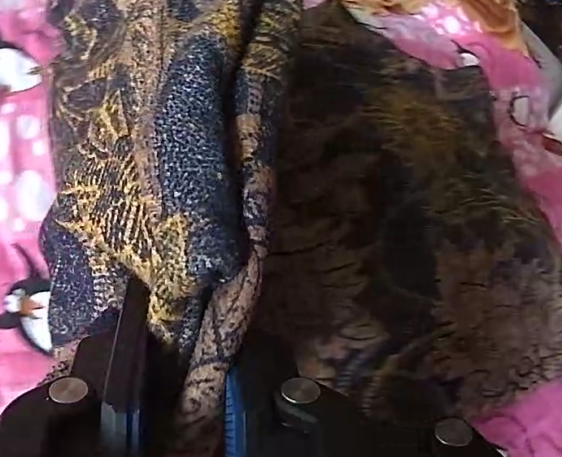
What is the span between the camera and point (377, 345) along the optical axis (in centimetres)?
23.8

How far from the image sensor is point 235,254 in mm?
93

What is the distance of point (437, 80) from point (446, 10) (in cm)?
29.5

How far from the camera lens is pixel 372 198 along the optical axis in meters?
0.266

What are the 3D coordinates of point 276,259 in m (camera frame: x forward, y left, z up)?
(0.228, 0.002, -0.014)

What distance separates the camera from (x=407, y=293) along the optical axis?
0.258m

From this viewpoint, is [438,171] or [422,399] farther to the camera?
[438,171]

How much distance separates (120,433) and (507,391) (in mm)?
272

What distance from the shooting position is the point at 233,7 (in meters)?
0.101

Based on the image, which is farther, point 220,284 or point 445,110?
point 445,110

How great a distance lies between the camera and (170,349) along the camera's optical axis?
0.093 meters

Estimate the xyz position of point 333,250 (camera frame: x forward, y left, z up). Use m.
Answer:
(0.245, -0.026, -0.011)

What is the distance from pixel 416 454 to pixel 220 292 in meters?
0.046

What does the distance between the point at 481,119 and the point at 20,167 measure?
33.2cm

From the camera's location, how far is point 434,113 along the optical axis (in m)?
0.330

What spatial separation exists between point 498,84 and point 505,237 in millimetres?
380

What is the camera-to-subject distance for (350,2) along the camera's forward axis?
412 mm

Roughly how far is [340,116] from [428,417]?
171mm

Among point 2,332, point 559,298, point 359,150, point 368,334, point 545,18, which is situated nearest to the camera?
point 2,332

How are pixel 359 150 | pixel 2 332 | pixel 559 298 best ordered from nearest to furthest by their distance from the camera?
pixel 2 332 → pixel 359 150 → pixel 559 298

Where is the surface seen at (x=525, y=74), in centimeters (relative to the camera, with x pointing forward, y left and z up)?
(61.7, -35.0, 19.9)

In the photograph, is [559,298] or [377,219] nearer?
[377,219]

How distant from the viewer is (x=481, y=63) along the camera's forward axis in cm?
59.2
